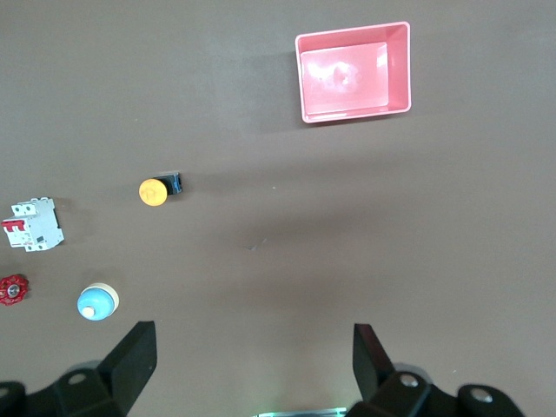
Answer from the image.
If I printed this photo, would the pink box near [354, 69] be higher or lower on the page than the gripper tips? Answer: Higher
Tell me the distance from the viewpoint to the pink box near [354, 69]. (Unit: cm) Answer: 49.4 cm
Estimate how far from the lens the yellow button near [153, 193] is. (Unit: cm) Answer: 46.9 cm
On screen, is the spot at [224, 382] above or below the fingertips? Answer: Below
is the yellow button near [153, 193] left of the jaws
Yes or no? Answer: Yes
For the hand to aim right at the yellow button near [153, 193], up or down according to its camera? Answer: Up
